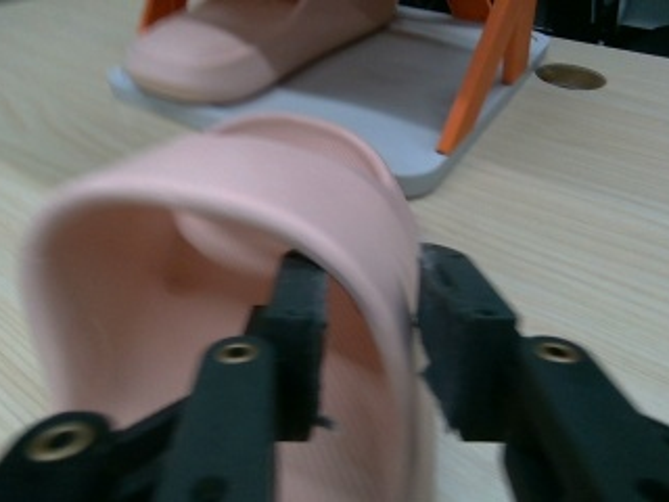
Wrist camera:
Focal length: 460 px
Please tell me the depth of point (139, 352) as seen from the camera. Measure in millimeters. 145
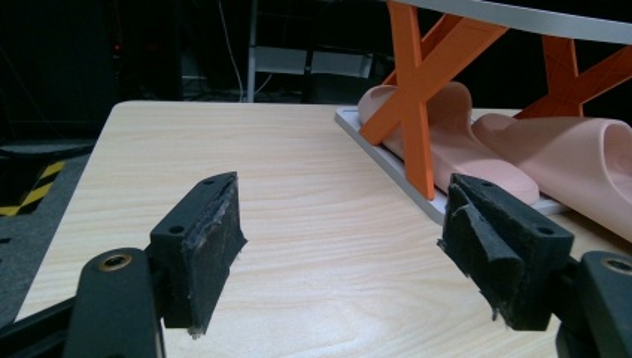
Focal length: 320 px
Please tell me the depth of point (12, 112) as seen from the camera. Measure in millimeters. 1306
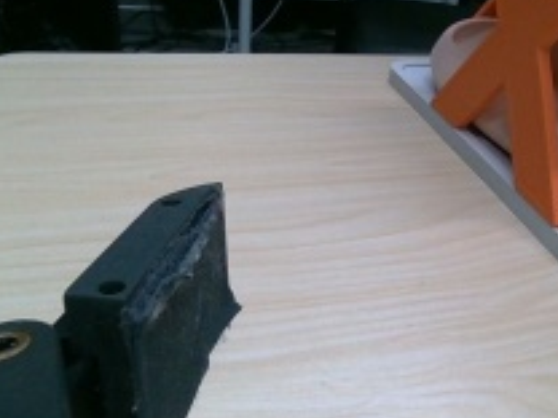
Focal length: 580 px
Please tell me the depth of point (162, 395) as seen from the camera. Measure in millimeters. 78
